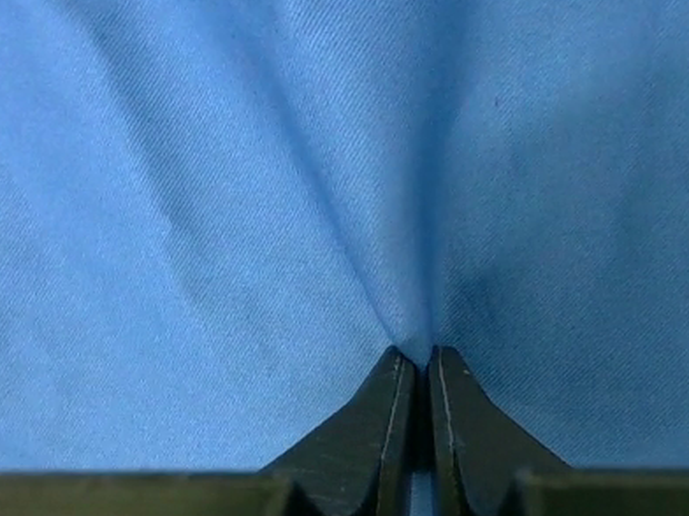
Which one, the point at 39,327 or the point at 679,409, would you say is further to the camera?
the point at 39,327

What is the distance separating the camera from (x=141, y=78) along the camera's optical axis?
15.6 centimetres

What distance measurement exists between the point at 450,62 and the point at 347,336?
6.3 centimetres

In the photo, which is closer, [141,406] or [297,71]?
[297,71]

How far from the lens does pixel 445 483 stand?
0.079m

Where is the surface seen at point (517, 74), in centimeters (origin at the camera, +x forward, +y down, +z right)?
(13.8, -3.7, 3.5)

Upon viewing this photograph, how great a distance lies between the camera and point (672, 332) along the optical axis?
0.466ft

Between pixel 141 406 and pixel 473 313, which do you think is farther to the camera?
pixel 141 406

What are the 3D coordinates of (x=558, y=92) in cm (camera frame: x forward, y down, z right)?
(13.7, -3.4, 4.4)

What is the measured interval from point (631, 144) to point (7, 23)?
0.456 ft

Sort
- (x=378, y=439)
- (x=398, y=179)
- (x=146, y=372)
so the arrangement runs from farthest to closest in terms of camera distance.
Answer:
1. (x=146, y=372)
2. (x=398, y=179)
3. (x=378, y=439)

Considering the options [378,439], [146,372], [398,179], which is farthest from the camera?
[146,372]

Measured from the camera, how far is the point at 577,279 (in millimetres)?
143

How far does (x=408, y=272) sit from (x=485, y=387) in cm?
3.1

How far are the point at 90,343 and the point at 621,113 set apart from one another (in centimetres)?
13.2

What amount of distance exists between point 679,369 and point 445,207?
0.062 meters

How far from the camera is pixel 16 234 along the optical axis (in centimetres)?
17.3

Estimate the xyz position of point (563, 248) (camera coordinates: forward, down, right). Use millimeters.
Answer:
(142, -2, 46)

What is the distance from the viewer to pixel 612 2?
133 millimetres

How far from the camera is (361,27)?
0.457 ft

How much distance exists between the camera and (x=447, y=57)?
14.0cm

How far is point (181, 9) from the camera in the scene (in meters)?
0.152
